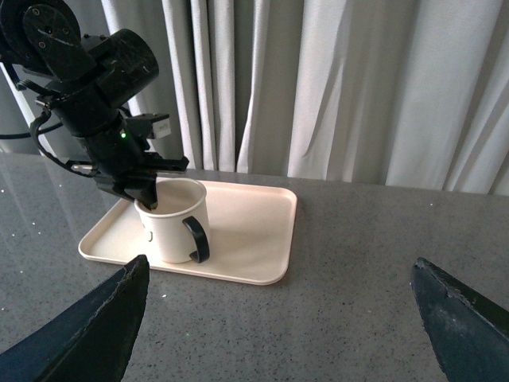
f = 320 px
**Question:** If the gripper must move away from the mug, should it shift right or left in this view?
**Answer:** right

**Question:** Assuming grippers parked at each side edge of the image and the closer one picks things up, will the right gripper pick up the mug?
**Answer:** no

